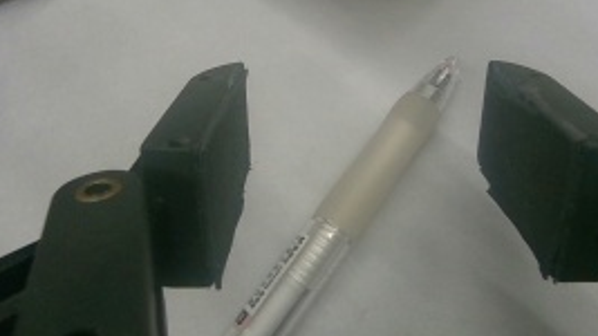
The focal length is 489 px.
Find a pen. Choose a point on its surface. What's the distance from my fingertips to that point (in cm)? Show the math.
Where the fingertips would meet: at (368, 131), depth ≈ 11.2 cm
Pen: at (350, 205), depth ≈ 11.3 cm
Forward = object depth − fingertip depth = 11.3 − 11.2 = 0.1 cm
Right of the fingertips ≈ -0.4 cm
Down from the fingertips ≈ 1.7 cm
Straight-line distance = √(forward² + right² + down²) = √(0.1² + (-0.4)² + 1.7²) = 1.7 cm
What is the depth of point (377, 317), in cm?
10.7
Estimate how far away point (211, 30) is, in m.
0.16
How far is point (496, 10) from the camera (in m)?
0.14
